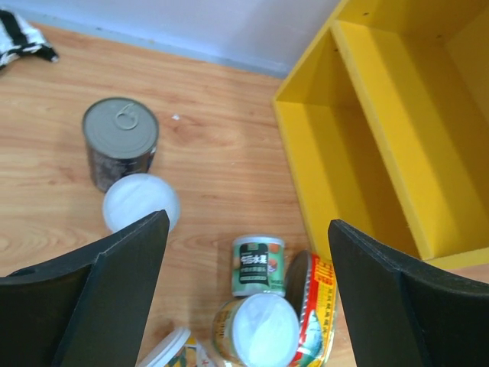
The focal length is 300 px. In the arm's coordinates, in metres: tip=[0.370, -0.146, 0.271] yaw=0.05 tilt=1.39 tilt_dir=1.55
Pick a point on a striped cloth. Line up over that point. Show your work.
Striped cloth: at (21, 40)
Going straight down, the gripper lands at: (167, 296)
Offset right in the picture ~ -0.246 m
Offset up in the picture ~ 0.297 m
Picture right, in the arm's axes = (cos(yaw), sin(yaw)) = (cos(0.05), sin(0.05)) = (0.999, 0.050)
Picture up, in the arm's axes = (-sin(yaw), cos(yaw)) = (-0.050, 0.999)
Move = offset right * picture right + offset up * picture up = -0.246 * (0.999, 0.050) + 0.297 * (-0.050, 0.999) = (-0.261, 0.284) m
New position = tip + move = (0.370, -0.146) + (-0.261, 0.284) = (0.109, 0.138) m
Length of the move = sqrt((-0.261)**2 + 0.284**2) = 0.386 m
Lined up before moving (within 0.02 m)? 0.386 >= 0.02, so no
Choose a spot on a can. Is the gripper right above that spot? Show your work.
Can: at (121, 130)
Going straight down, the gripper lands at: (167, 296)
Offset right in the picture ~ -0.087 m
Offset up in the picture ~ 0.141 m
Picture right, in the arm's axes = (cos(yaw), sin(yaw)) = (cos(0.05), sin(0.05)) = (0.999, 0.050)
Picture up, in the arm's axes = (-sin(yaw), cos(yaw)) = (-0.050, 0.999)
Move = offset right * picture right + offset up * picture up = -0.087 * (0.999, 0.050) + 0.141 * (-0.050, 0.999) = (-0.094, 0.137) m
New position = tip + move = (0.370, -0.146) + (-0.094, 0.137) = (0.276, -0.009) m
Length of the move = sqrt((-0.094)**2 + 0.137**2) = 0.166 m
Lined up (within 0.02 m)? 0.166 >= 0.02, so no
